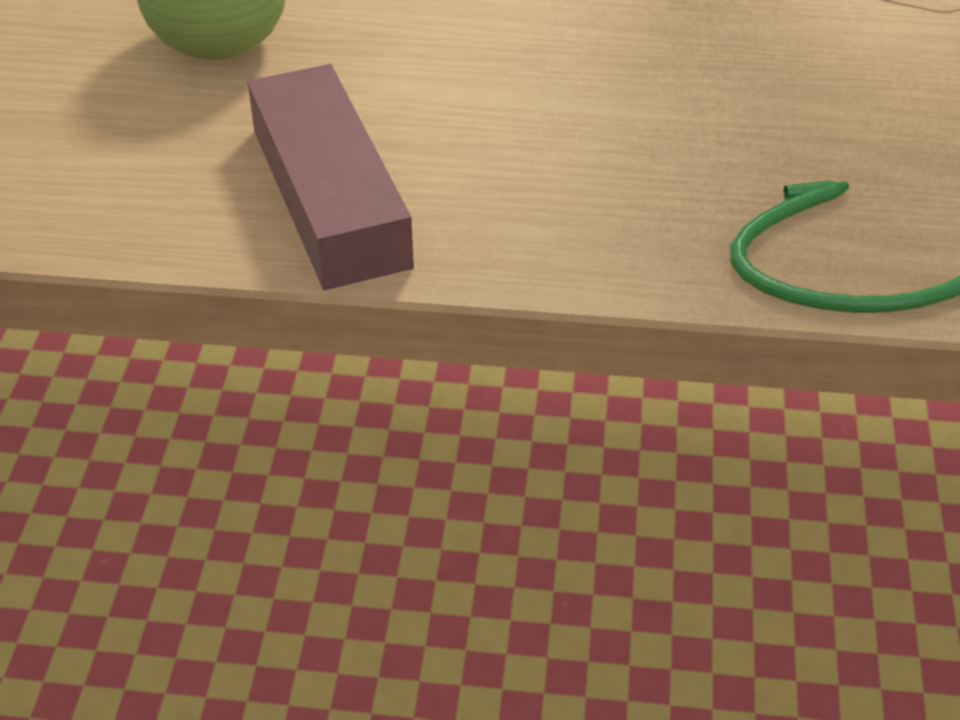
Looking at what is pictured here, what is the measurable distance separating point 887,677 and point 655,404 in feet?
1.10

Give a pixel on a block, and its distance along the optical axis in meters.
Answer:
[331,177], 0.539 meters

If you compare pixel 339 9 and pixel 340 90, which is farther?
pixel 339 9

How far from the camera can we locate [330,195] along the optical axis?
1.743 ft

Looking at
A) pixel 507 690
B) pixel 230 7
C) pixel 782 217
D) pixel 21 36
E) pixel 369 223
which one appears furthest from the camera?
pixel 507 690

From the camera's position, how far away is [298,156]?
54.8 centimetres

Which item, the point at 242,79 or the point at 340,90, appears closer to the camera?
the point at 340,90

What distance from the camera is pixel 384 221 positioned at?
20.51 inches

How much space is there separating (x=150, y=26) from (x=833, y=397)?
0.91m

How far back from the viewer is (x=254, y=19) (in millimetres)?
608

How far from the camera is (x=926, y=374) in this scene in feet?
1.71

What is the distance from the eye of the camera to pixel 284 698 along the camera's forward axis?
1.16 m

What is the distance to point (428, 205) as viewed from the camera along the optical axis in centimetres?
56.6

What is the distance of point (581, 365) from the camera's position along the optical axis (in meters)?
0.54

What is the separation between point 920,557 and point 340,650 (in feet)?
1.61

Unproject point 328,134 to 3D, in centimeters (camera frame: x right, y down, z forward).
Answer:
(-5.7, -8.5, 55.7)

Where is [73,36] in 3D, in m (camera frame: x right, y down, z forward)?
(-0.178, -0.142, 0.649)

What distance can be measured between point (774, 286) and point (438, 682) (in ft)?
2.34
